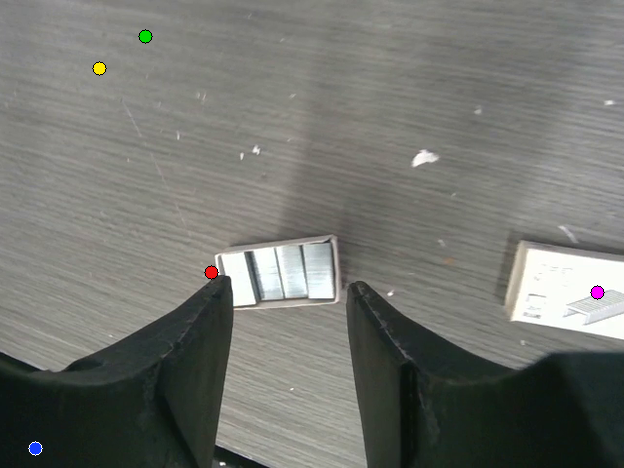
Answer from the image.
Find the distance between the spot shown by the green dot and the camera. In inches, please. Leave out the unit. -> 7.7
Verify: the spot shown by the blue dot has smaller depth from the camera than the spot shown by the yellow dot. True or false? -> true
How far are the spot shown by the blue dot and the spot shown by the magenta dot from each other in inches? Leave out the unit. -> 7.1
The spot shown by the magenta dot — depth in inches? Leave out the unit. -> 6.3
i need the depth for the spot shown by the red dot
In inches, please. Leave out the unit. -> 8.7
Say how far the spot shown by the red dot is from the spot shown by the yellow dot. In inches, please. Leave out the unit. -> 4.6
